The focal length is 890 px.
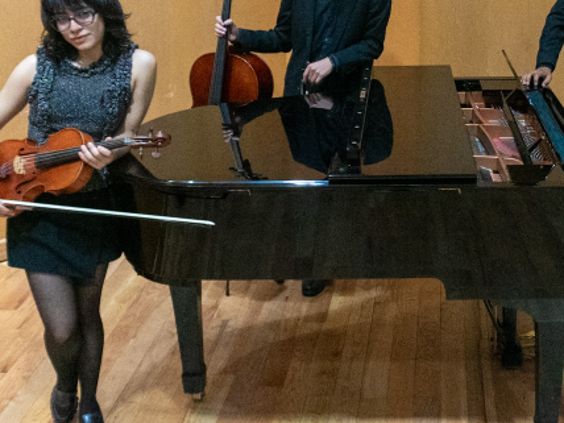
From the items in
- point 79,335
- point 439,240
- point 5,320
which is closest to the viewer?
point 439,240

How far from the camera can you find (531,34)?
12.8ft

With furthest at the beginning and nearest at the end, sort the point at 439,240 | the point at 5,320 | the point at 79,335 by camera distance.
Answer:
the point at 5,320
the point at 79,335
the point at 439,240

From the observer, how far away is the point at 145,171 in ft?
7.43

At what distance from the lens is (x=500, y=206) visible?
202 cm

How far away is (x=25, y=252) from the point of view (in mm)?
2367

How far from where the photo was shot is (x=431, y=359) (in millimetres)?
2942

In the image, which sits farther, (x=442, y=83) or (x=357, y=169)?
(x=442, y=83)

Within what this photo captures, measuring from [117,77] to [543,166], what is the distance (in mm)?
1086

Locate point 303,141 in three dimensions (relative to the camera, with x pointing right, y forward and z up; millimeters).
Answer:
(61, 2445, 191)

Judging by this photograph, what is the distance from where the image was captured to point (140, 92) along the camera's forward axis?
7.65 feet

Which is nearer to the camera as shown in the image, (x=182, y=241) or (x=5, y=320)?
(x=182, y=241)

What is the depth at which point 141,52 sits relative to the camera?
235 centimetres

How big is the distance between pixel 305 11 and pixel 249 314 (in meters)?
1.12

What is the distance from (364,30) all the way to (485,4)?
1001mm

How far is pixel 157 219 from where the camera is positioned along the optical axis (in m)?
2.21

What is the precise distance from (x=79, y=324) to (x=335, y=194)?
874mm

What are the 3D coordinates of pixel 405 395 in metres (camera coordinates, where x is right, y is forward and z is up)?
(0.38, 2.76, -0.56)

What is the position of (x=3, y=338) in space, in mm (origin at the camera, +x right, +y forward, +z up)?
(-944, 3290, -428)

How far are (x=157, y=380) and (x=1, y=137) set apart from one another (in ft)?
4.35

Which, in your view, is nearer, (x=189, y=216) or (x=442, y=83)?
(x=189, y=216)

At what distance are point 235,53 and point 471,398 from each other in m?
1.40

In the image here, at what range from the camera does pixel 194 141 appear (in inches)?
98.3
